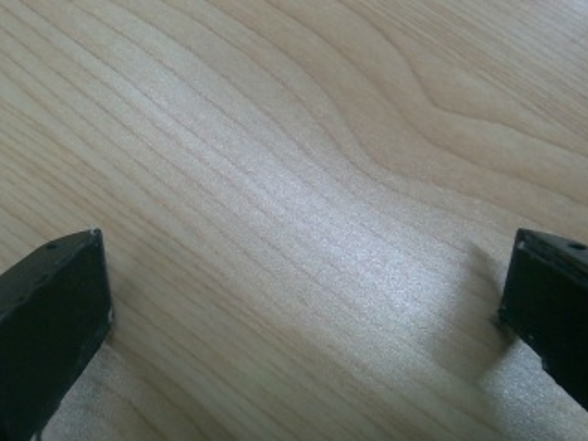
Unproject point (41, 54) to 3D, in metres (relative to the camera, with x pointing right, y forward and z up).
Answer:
(-0.074, 0.111, 0.048)

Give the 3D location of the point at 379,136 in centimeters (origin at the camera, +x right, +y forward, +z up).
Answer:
(2.3, 11.0, 2.3)

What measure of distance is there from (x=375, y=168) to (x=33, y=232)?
9.0 centimetres

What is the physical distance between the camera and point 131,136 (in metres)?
0.11

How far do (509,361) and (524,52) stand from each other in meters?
0.09

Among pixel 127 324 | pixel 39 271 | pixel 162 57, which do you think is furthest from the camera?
pixel 162 57

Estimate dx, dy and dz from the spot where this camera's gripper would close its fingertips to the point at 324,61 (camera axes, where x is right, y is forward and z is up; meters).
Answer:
(0.007, 0.003, 0.052)

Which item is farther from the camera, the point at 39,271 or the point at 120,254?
the point at 120,254

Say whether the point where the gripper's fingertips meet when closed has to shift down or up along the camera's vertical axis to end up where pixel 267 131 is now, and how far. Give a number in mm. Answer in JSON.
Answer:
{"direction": "up", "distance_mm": 31}

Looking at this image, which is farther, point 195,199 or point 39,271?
point 195,199

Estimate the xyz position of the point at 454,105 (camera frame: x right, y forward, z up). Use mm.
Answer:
(45, 114, 32)

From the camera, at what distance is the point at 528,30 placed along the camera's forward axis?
12.2 cm

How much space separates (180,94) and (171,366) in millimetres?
72

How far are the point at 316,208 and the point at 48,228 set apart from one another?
6.9cm

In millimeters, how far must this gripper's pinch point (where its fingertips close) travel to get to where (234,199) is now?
23

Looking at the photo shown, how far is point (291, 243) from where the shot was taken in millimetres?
101

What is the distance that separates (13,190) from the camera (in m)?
0.10

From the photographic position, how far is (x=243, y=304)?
96mm

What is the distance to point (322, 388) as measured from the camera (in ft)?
0.30

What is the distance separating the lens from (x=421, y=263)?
101 mm

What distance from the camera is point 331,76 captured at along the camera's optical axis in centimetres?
11.4

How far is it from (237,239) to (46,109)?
66 mm

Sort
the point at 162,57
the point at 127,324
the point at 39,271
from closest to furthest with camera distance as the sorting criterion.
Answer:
the point at 39,271 → the point at 127,324 → the point at 162,57

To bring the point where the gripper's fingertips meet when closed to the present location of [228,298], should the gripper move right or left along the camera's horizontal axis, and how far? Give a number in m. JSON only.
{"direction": "left", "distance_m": 0.018}

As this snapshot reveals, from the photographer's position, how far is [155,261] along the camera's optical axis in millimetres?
97

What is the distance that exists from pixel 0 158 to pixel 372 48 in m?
0.11
